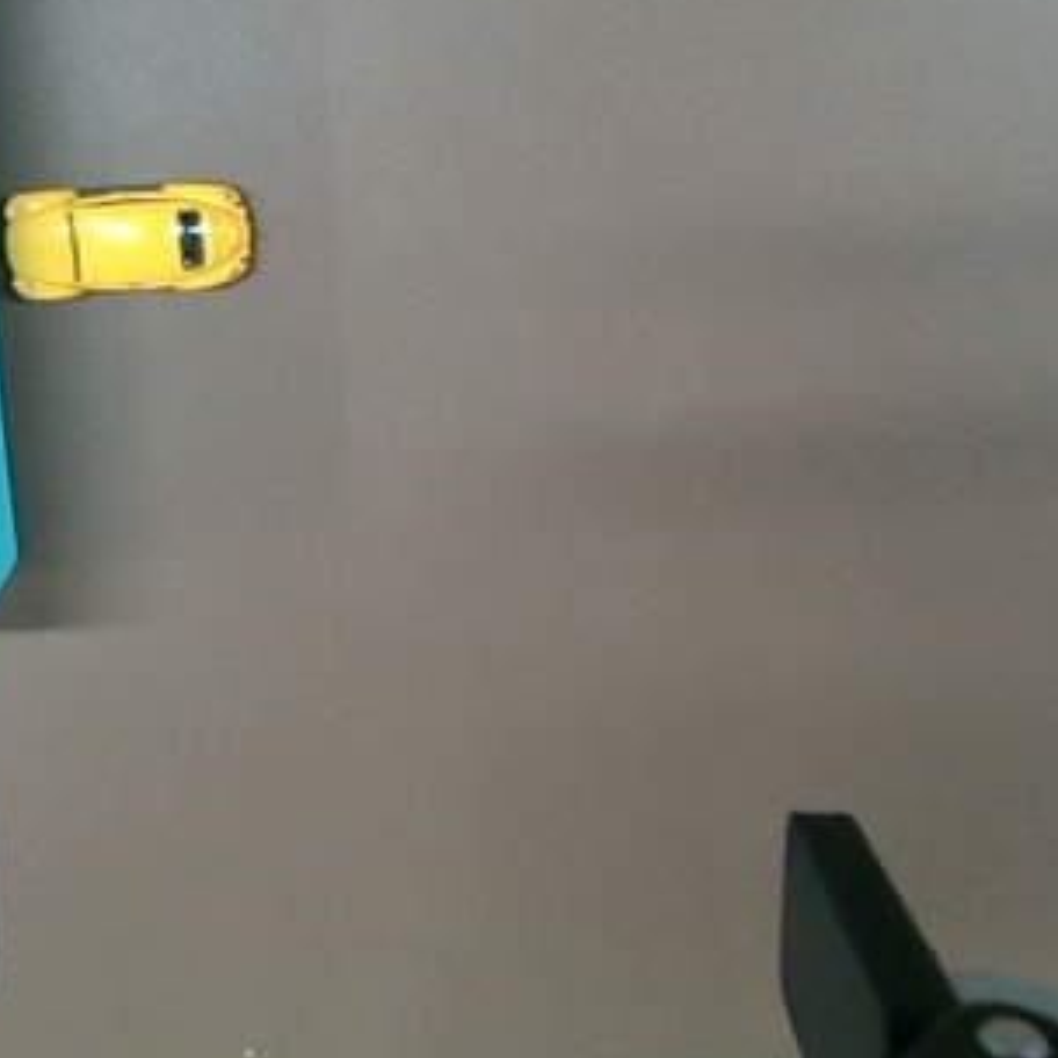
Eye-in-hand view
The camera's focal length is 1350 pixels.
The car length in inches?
About 4.2in.
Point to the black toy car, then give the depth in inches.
Not visible.
